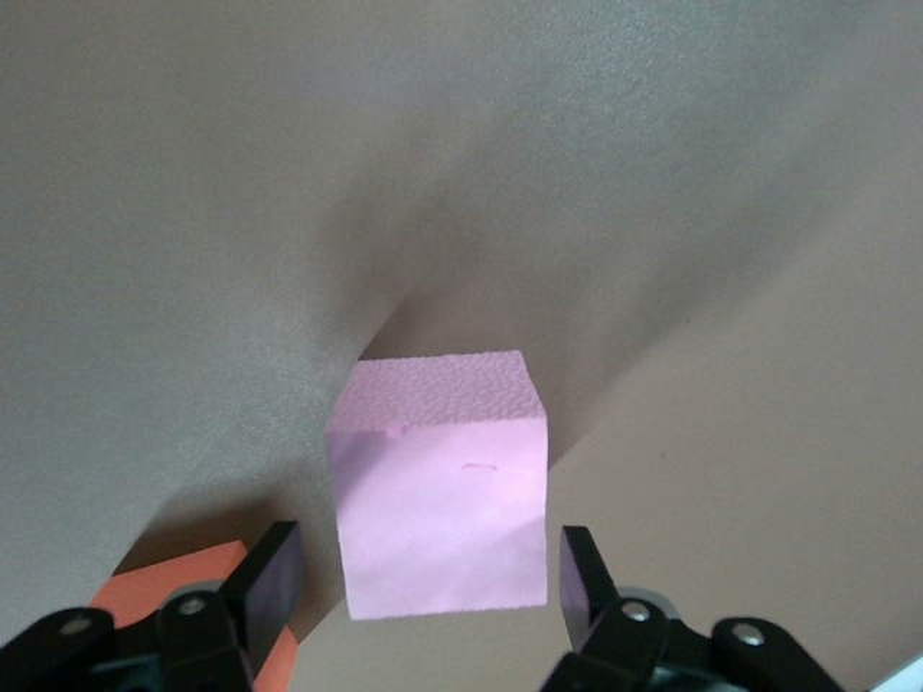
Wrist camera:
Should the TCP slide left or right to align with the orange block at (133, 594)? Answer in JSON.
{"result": "left"}
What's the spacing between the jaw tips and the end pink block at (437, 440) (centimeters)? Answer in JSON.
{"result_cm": 4.2}
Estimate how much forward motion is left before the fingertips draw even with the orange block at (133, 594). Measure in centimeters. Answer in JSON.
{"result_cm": 4.1}
